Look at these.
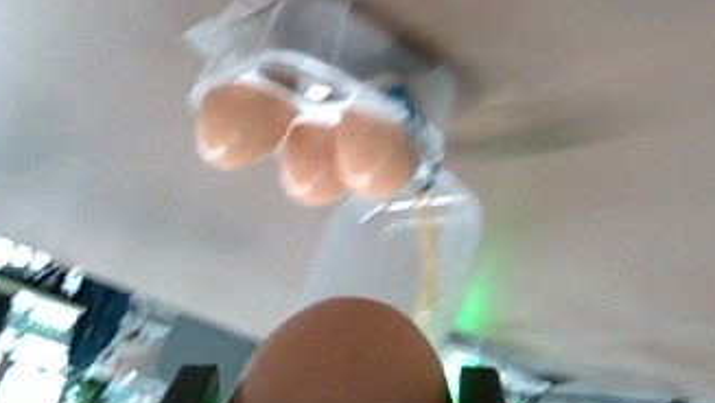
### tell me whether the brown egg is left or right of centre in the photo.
Left.

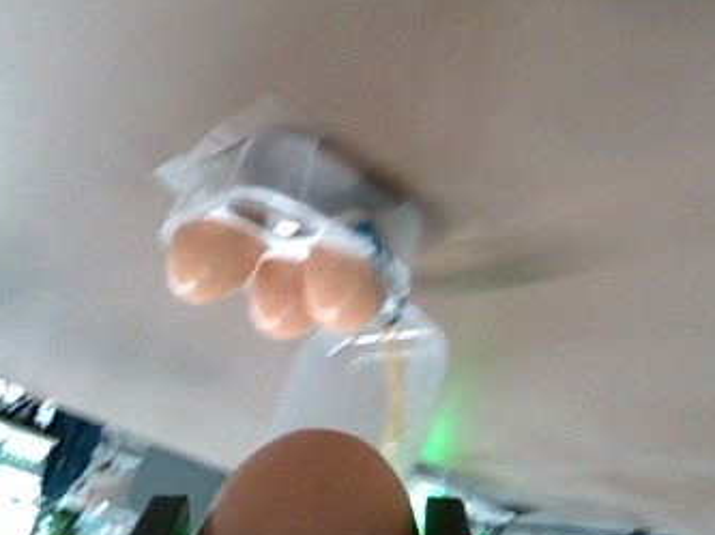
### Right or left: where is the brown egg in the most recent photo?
Left.

